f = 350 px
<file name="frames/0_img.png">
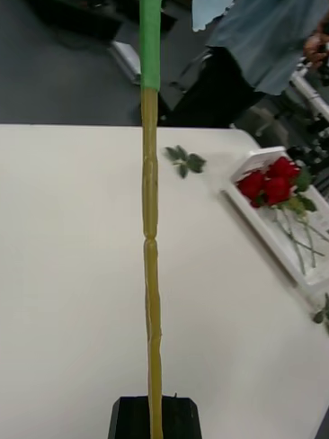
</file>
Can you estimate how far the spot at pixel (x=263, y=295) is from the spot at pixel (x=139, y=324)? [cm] They're about 34.8 centimetres apart.
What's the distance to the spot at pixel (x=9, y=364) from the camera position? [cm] It's roughly 38.5 centimetres from the lens.
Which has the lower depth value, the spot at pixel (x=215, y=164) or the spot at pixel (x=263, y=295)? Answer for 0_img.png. The spot at pixel (x=263, y=295), I think.
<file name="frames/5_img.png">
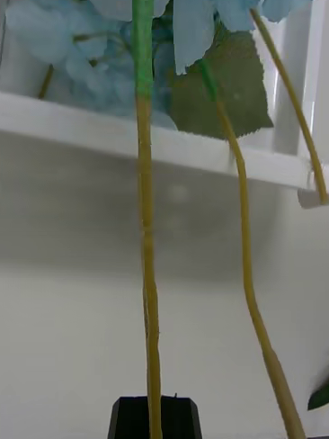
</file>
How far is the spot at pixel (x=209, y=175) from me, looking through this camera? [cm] Maybe 29.1 centimetres.
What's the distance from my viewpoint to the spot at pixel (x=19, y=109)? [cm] About 13.7 centimetres.
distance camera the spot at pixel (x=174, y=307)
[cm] It's 28.0 centimetres away.
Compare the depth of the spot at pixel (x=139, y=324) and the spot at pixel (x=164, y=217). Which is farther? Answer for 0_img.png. The spot at pixel (x=164, y=217) is the more distant one.
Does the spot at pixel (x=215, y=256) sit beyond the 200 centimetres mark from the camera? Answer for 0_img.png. No
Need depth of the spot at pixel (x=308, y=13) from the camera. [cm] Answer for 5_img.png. That's 28.1 centimetres.
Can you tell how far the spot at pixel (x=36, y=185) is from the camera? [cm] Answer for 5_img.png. Looks like 25.0 centimetres.
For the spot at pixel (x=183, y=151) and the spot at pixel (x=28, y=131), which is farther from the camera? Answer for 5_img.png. The spot at pixel (x=183, y=151) is deeper.
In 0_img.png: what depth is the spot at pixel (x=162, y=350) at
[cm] Close to 51.6 centimetres.
